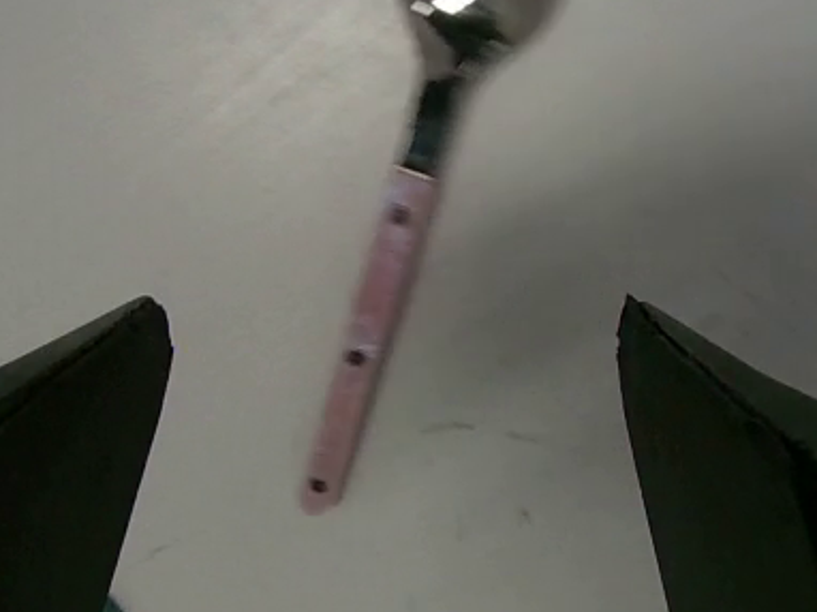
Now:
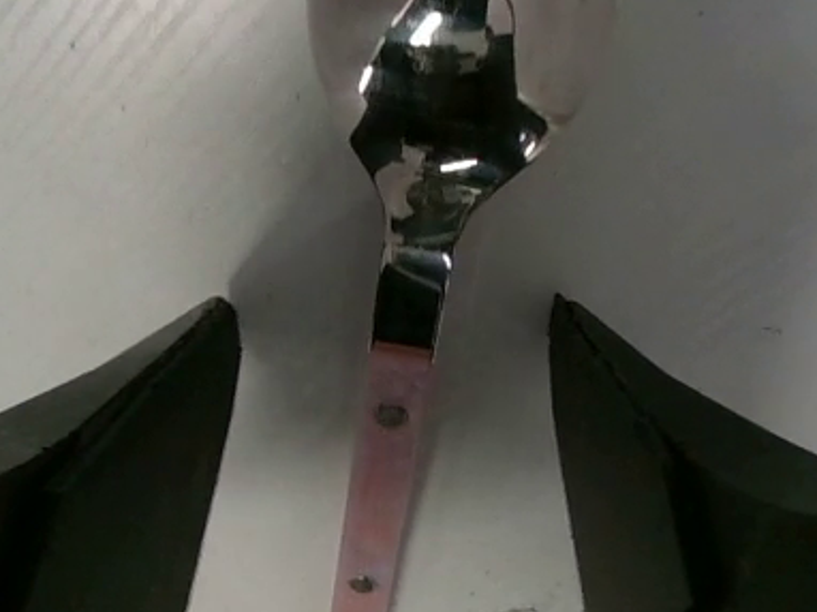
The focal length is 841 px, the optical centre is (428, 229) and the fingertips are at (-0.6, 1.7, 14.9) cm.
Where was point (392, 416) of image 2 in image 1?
[398, 216]
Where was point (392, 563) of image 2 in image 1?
[381, 343]
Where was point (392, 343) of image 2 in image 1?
[410, 165]
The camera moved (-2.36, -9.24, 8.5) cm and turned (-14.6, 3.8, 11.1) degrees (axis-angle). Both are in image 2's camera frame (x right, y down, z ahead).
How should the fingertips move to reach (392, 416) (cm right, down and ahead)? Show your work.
Same point in image 1: (398, 216)
Lens distortion: small
Without the rotation = (398, 216) rotated by (14.6, -3.8, -11.1) degrees = (316, 9)
Shift in y = 9 - 416 = -407 px
Pixels from centre = 9 - 229 = -220 px
Depth = (focal length * move down - pixels from centre * move ahead) / shift = (841 * (-9.24) - (-220) * 8.5) / (-407) = (-7770.84 - (-1870)) / (-407) = -5900.84 / (-407) = 14.5 cm
Right of the camera = (x - centre x) * depth / focal length = (392 - 428) * 14.5 / 841 = -0.6 cm
Down from the camera = (y - centre y) * depth / focal length = (416 - 229) * 14.5 / 841 = 3.2 cm
Offset = (right, down, depth) - fingertips = (-0.6, 3.2, 14.5) - (-0.6, 1.7, 14.9) = (0.0, 1.5, -0.4) cm
If I closed now, would that point be between the fingertips? yes
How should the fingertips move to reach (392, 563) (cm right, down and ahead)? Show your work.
Same point in image 1: (381, 343)
Lens distortion: small
Without the rotation = (381, 343) rotated by (14.6, -3.8, -11.1) degrees = (327, 141)
Shift in y = 141 - 563 = -422 px
Pixels from centre = 141 - 229 = -88 px
Depth = (focal length * move down - pixels from centre * move ahead) / shift = (841 * (-9.24) - (-88) * 8.5) / (-422) = (-7770.84 - (-748)) / (-422) = -7022.84 / (-422) = 16.6 cm
Right of the camera = (x - centre x) * depth / focal length = (392 - 428) * 16.6 / 841 = -0.7 cm
Down from the camera = (y - centre y) * depth / focal length = (563 - 229) * 16.6 / 841 = 6.6 cm
Offset = (right, down, depth) - fingertips = (-0.7, 6.6, 16.6) - (-0.6, 1.7, 14.9) = (-0.1, 4.9, 1.7) cm
If I closed now, would that point be between the fingertips? no
